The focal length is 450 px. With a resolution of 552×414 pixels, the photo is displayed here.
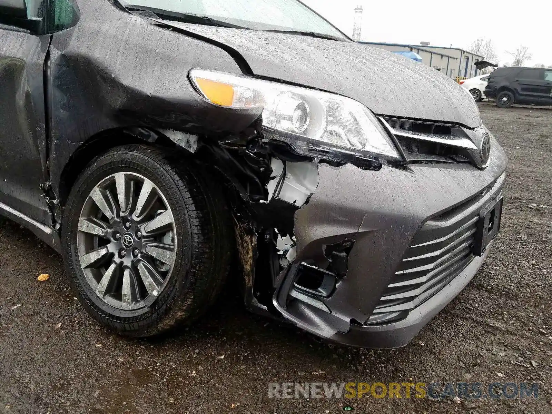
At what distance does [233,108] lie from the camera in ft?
4.97

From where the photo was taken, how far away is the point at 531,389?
65.8 inches

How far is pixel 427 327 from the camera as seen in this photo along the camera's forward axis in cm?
207

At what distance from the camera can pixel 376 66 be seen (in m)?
1.92

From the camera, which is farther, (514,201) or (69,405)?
(514,201)

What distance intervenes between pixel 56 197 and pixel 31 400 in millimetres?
934

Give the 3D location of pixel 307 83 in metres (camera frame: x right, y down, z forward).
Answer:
(0.11, -0.43, 1.55)

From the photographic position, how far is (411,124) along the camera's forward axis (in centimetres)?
169

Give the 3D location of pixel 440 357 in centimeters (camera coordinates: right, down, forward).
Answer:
(68, 62, 186)

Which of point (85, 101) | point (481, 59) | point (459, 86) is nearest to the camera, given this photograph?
point (85, 101)

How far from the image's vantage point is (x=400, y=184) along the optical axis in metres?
1.45

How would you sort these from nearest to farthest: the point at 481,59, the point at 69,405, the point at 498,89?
the point at 69,405 < the point at 498,89 < the point at 481,59

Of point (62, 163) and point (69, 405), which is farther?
point (62, 163)

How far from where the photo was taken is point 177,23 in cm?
179

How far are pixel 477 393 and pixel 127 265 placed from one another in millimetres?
1436

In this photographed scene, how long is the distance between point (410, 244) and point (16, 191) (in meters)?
2.08

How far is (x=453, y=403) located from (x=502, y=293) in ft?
3.28

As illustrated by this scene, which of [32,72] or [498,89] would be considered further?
[498,89]

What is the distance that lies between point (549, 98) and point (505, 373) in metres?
17.8

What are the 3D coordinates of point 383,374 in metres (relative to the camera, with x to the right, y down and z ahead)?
(0.42, 0.65, 1.76)

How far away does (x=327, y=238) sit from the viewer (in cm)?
143

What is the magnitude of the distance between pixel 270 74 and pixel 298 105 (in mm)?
159

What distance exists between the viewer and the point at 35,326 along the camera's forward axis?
2020 millimetres
